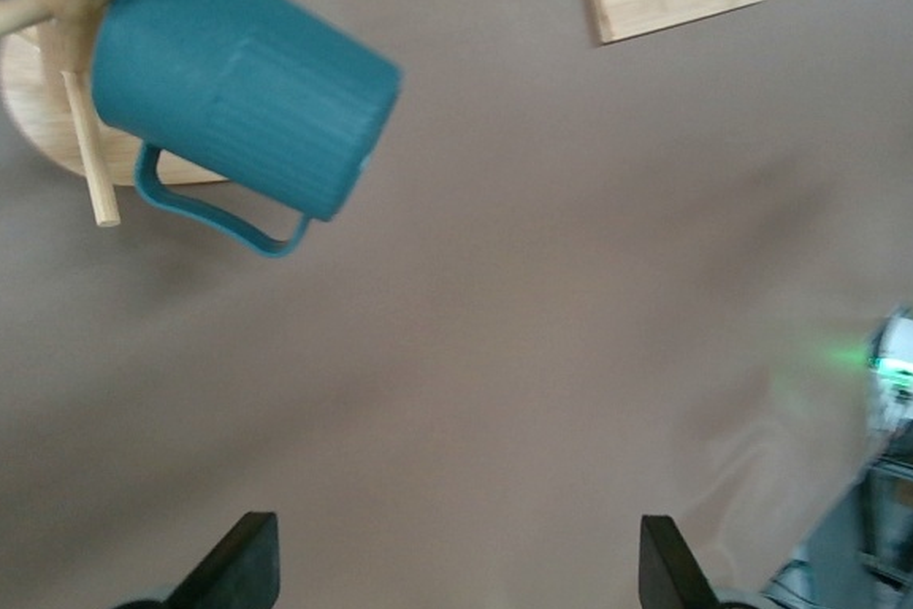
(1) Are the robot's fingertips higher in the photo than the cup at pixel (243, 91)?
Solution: no
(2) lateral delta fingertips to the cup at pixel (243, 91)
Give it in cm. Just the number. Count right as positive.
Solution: -8.5
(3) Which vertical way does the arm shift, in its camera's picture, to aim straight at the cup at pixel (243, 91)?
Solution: up
